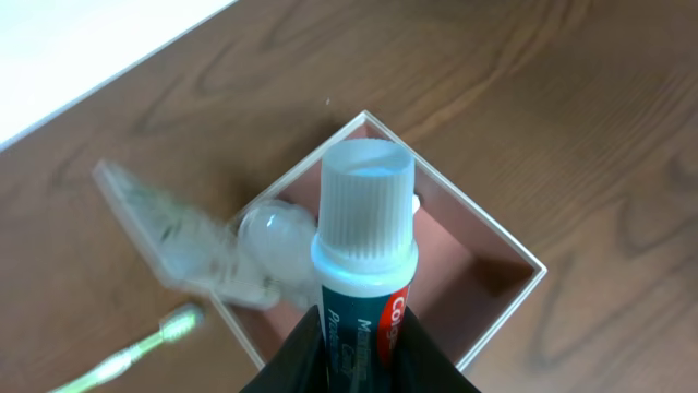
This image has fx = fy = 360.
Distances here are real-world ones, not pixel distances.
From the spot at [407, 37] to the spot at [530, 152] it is 20.7 cm.
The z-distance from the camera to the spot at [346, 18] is 46.8 cm.
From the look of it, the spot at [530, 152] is 37.2 cm from the camera.
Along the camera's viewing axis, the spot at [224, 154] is 41.1 cm out.
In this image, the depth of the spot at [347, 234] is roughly 6.5 cm.
